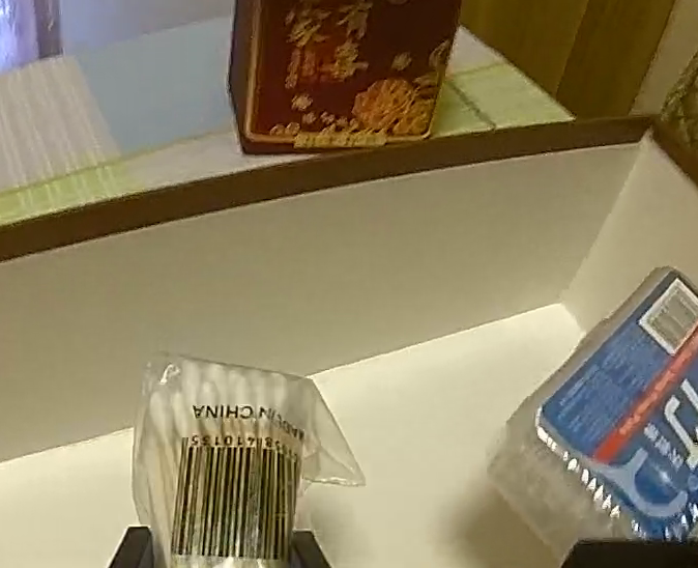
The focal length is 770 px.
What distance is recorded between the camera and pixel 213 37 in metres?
0.484

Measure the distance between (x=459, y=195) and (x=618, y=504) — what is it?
137mm

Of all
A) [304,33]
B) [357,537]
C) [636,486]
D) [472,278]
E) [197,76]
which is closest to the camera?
[636,486]

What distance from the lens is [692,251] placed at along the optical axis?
0.954ft

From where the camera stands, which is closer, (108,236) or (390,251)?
(108,236)

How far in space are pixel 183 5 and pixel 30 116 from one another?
0.537 meters

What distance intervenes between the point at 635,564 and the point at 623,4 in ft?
2.578

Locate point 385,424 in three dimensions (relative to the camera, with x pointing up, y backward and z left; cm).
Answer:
(-5.6, -31.0, -1.5)

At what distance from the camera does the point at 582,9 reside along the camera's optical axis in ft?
2.475

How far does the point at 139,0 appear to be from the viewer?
0.963 meters

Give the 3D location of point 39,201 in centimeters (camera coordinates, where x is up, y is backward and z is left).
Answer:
(4.3, -36.3, 15.3)

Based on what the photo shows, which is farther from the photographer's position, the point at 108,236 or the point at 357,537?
the point at 357,537

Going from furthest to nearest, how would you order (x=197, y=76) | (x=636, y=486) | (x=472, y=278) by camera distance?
(x=197, y=76), (x=472, y=278), (x=636, y=486)

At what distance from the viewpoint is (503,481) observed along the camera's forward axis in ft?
0.585

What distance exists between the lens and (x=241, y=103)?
393mm

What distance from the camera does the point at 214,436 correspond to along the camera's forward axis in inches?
5.75

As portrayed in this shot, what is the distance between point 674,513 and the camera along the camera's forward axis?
164mm

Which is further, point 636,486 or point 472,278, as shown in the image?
point 472,278

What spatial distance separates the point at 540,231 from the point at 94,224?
0.606ft

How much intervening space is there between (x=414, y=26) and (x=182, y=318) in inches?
7.80

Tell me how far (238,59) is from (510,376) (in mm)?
212

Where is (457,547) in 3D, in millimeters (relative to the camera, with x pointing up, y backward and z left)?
(-98, -279, -43)

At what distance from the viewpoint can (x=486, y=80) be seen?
50.3cm
